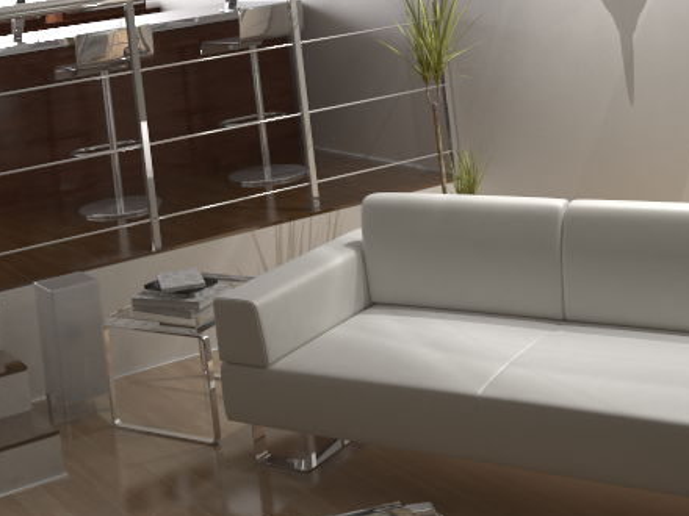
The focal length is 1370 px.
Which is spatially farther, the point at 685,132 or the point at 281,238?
the point at 281,238

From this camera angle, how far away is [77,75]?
6.38 metres

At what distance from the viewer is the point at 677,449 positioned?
3.70 m

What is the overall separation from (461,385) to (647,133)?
1.73m

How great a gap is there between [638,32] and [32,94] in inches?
113

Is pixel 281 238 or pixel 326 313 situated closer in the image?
pixel 326 313

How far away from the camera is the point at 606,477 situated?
3.83 m

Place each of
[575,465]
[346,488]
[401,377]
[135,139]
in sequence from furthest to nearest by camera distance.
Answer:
[135,139] → [346,488] → [401,377] → [575,465]

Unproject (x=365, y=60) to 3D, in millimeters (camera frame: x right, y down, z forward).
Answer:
(113, -958, 6780)

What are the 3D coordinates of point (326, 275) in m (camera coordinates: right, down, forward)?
(-0.06, 0.05, 4.62)

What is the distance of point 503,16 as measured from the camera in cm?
584

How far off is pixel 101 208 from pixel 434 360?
2.57 m

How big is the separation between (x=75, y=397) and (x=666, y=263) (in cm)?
216

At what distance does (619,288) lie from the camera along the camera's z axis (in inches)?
170

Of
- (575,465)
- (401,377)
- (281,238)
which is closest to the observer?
(575,465)

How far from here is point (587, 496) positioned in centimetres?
423

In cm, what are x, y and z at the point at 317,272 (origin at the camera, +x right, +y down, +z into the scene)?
(-9, 4, 459)

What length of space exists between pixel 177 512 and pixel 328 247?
1016 millimetres

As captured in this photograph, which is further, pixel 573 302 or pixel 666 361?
pixel 573 302

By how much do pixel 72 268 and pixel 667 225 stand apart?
2318 mm

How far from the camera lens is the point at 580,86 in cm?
556

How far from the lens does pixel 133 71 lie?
5.39m

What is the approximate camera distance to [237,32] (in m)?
7.04
